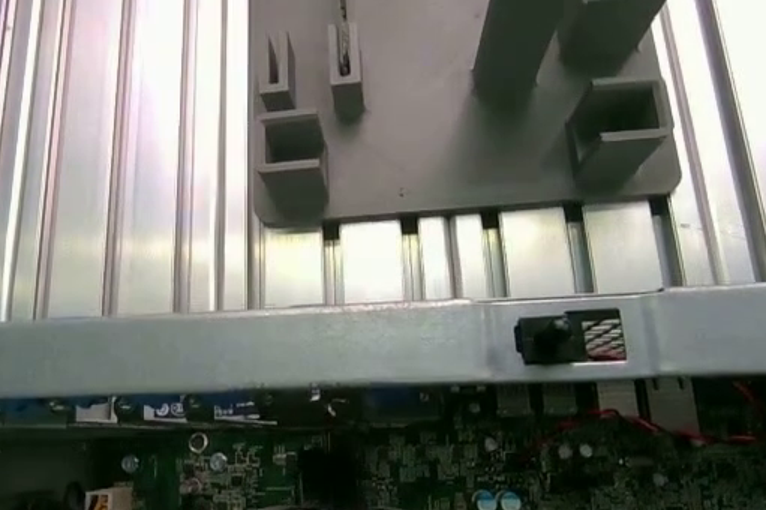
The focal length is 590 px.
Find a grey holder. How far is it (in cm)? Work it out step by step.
Position in the image: (621, 123)
Edges: (567, 134), (670, 134)
Apparent span = 670 - 567 = 103 px
True span ≈ 4.7 cm
Distance = focal length · true span / apparent span = 590 · 4.7 / 103 = 26.9 cm
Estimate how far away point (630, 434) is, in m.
0.24
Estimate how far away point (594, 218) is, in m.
0.29
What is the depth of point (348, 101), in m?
0.30
